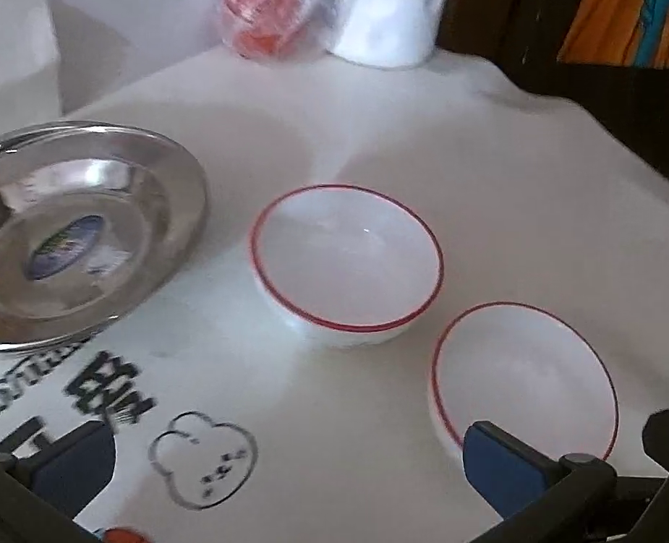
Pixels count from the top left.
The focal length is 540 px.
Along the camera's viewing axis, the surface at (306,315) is 8.6 in out.
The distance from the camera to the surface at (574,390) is 9.1 in.
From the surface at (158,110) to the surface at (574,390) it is 12.8 in.
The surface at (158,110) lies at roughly 14.4 in from the camera.
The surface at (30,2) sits 10.9 in from the camera.
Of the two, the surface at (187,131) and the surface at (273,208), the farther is the surface at (187,131).
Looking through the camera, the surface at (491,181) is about 14.3 in away.
